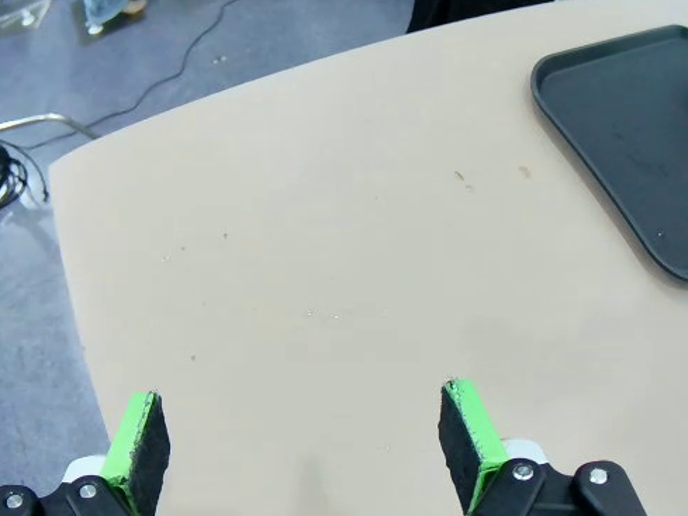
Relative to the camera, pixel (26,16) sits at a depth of 1.803 metres.
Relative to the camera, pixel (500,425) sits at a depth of 0.314 metres.
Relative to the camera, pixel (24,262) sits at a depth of 1.310 metres.
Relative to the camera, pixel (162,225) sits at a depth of 0.372 metres.
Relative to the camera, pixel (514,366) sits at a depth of 0.331 metres.
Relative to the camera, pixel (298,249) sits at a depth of 0.366 metres.
